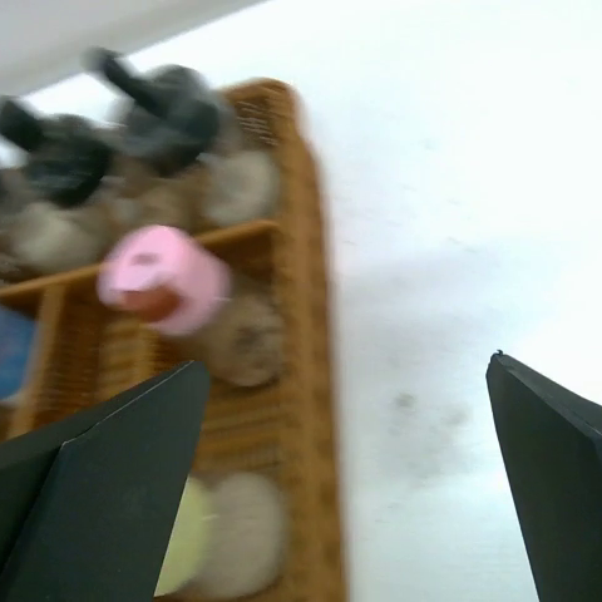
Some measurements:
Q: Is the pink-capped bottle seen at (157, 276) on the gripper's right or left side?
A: Left.
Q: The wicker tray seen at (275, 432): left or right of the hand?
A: Left.
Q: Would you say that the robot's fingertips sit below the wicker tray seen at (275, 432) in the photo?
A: No.
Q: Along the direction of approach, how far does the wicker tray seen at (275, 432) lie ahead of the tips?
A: ~53 mm.
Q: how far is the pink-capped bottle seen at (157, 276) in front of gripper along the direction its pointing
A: ~77 mm.
